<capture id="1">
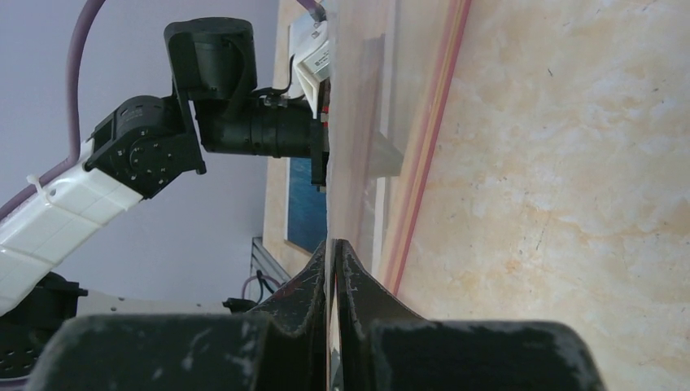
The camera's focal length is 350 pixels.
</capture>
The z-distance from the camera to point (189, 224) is 0.772 m.
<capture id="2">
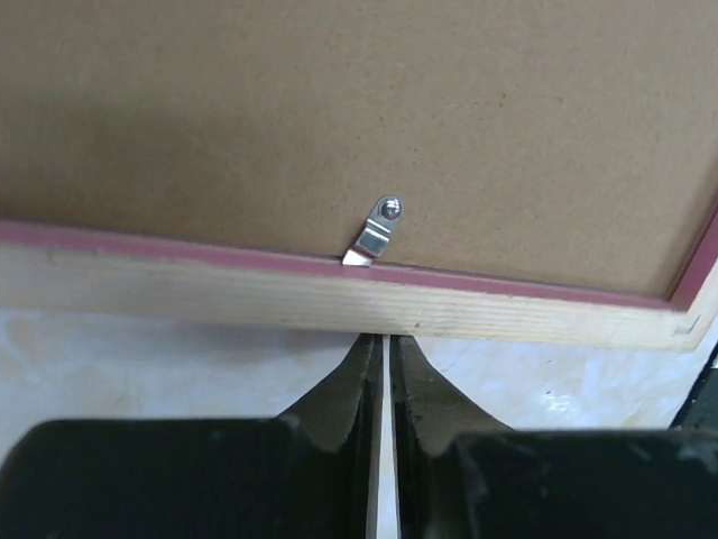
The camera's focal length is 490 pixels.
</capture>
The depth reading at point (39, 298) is 0.118 m.
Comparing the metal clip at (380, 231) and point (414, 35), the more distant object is the metal clip at (380, 231).
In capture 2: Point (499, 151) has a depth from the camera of 0.132 m.
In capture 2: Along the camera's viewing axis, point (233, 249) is 0.129 m out.
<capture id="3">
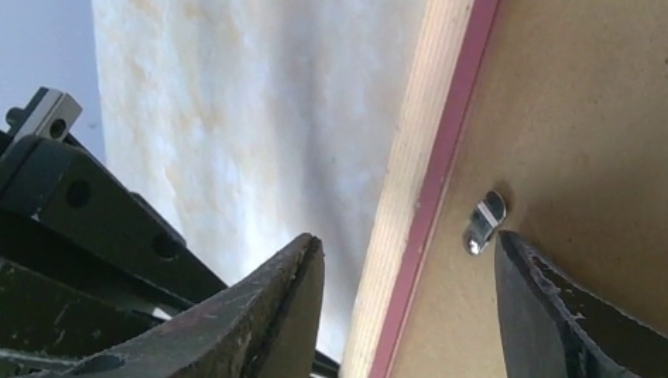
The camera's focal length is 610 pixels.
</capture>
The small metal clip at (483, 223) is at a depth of 0.158 m.
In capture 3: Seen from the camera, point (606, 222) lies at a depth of 0.125 m.
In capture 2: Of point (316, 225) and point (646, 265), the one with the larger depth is point (646, 265).
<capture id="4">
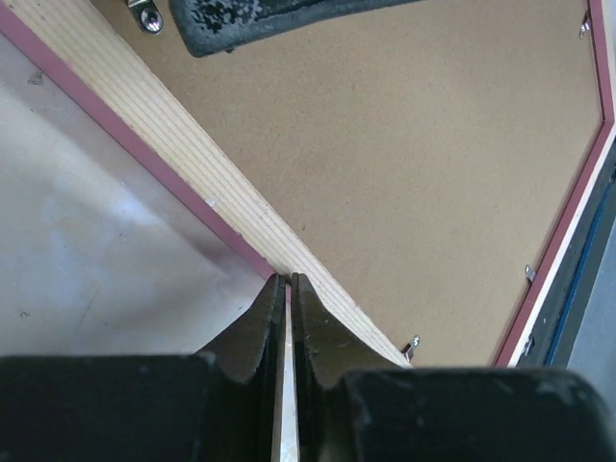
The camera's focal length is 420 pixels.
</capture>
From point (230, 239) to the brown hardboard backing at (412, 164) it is 0.111 m.
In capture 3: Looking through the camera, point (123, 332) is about 0.185 m away.
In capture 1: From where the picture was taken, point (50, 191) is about 0.293 m away.
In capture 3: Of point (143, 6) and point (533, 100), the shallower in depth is point (533, 100).
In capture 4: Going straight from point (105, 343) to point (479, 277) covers 0.233 m.
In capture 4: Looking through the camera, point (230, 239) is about 0.145 m away.
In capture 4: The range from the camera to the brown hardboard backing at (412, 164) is 0.213 m.
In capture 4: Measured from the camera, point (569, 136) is 0.347 m away.
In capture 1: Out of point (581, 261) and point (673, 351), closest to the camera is point (673, 351).
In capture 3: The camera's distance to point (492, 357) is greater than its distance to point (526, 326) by 0.058 m.
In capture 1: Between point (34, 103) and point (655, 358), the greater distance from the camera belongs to point (34, 103).
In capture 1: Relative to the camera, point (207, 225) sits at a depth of 0.793 m.
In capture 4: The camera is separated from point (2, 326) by 0.106 m.
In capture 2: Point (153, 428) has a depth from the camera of 0.034 m.
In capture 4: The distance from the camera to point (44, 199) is 0.109 m.
